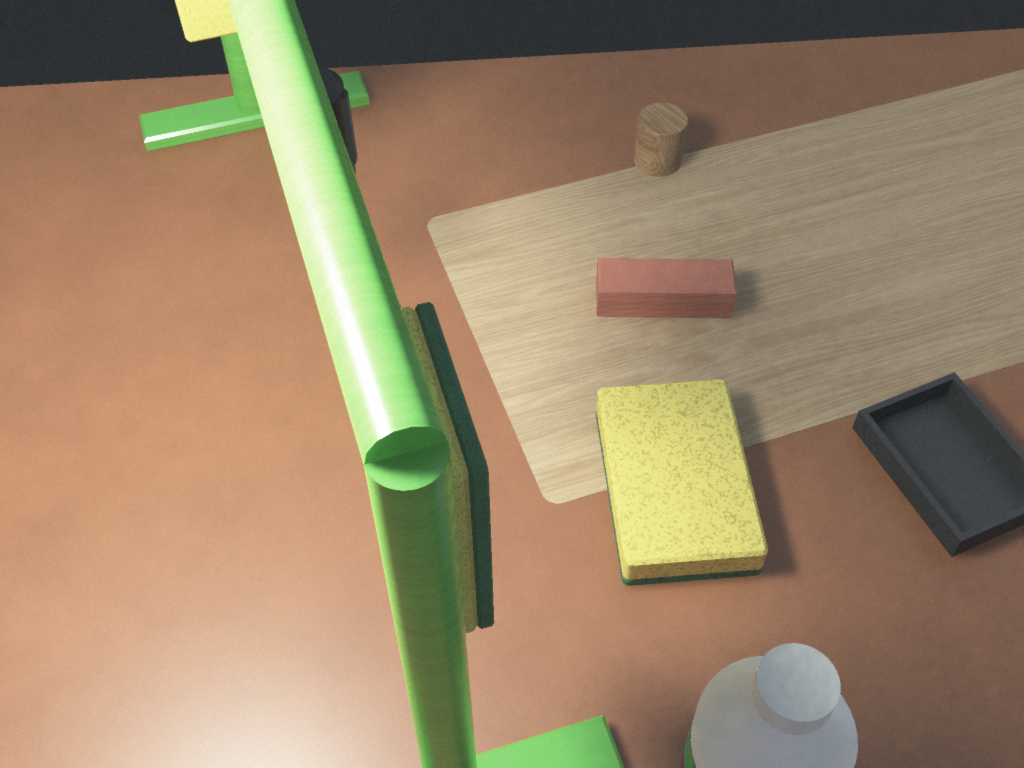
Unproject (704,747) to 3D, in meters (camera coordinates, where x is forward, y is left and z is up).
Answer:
(0.461, -0.075, -0.141)

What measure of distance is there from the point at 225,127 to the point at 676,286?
0.346m

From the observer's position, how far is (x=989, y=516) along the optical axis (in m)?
0.648

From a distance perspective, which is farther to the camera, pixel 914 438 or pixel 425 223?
pixel 425 223

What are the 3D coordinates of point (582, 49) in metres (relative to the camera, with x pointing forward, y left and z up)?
(2.081, -0.123, 0.586)

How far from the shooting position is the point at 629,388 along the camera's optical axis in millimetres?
675

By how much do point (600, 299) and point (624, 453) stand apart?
0.389ft

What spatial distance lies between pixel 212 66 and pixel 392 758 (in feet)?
5.642

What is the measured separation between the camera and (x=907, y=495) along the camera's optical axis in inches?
25.86

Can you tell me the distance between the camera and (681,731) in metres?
0.579

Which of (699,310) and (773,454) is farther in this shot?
(699,310)

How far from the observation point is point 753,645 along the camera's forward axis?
1.990 ft

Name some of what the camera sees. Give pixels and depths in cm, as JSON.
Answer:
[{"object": "tray", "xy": [948, 461], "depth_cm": 67.0}, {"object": "block", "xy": [665, 288], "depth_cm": 71.9}]

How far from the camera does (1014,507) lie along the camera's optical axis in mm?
652

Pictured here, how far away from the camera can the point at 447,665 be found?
1.351 feet

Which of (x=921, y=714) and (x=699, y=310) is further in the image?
(x=699, y=310)

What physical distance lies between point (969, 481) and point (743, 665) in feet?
0.838

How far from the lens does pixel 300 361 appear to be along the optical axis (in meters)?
0.720
